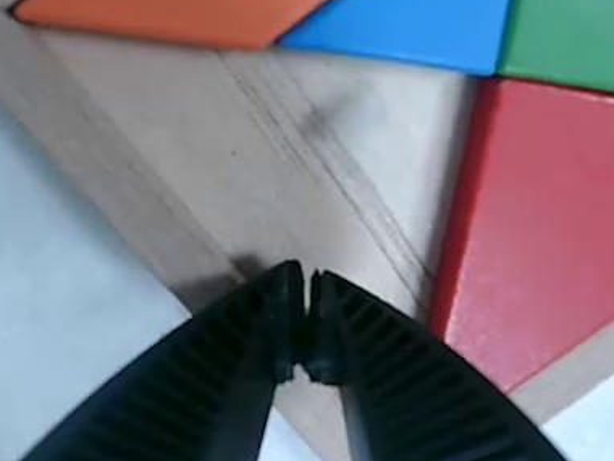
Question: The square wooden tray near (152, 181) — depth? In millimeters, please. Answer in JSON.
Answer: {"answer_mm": 120}

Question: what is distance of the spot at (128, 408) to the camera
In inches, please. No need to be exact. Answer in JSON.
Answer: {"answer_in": 4}

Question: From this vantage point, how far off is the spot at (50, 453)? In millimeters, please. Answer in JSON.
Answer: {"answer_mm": 87}

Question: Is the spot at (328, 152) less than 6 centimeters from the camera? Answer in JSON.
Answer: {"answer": false}

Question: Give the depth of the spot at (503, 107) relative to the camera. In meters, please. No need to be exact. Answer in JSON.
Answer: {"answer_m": 0.12}

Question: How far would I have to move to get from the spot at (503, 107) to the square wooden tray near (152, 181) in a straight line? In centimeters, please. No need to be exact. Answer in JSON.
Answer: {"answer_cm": 6}

